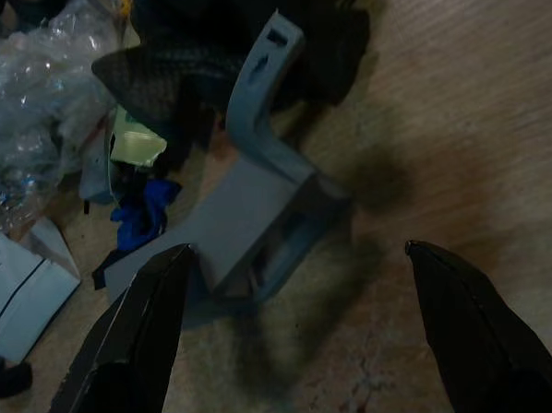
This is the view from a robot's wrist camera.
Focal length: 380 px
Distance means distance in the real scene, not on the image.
How far is pixel (510, 177) away from pixel (218, 188)?
=> About 0.089 m, straight-line.
How far is pixel (278, 17) away from pixel (352, 13)?
=> About 0.053 m, straight-line.
How far is pixel (107, 120) away from pixel (274, 219)?
=> About 0.125 m, straight-line.
